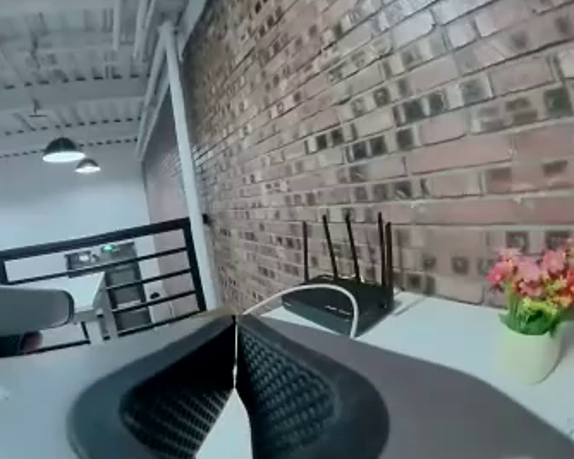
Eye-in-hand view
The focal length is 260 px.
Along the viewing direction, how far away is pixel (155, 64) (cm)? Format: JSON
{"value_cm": 184.8}
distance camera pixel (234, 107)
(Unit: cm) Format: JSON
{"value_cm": 117.9}
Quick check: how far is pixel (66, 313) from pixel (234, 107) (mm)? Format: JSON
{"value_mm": 1255}
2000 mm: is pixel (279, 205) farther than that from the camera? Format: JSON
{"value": false}
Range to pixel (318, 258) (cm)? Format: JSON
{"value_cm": 94.1}
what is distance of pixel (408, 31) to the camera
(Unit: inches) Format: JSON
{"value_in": 18.6}
